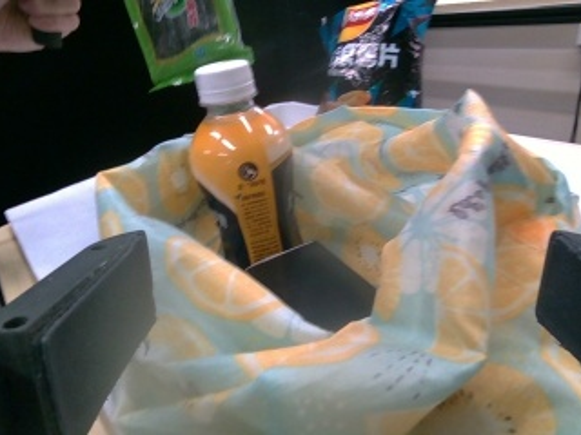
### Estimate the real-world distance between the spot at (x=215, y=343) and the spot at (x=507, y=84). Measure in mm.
About 1573 mm.

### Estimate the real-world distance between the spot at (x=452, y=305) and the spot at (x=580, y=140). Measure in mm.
About 1553 mm.

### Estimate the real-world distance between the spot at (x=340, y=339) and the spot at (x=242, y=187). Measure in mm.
About 130 mm.

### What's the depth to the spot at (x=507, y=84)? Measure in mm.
About 1371 mm.

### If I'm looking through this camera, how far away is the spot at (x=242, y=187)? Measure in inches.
I'd estimate 8.5 in.

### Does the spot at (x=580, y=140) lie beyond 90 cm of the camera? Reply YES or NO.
YES.

